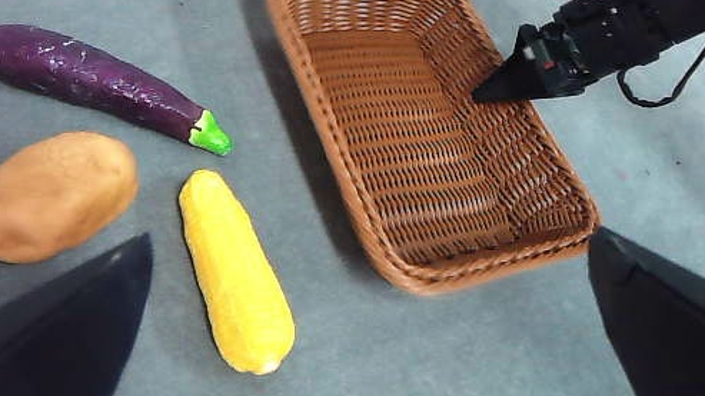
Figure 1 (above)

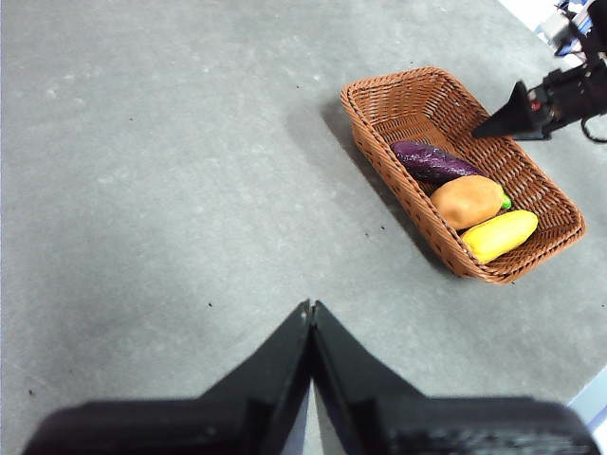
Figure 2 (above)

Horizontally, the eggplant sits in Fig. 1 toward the left.
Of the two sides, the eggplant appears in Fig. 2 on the right.
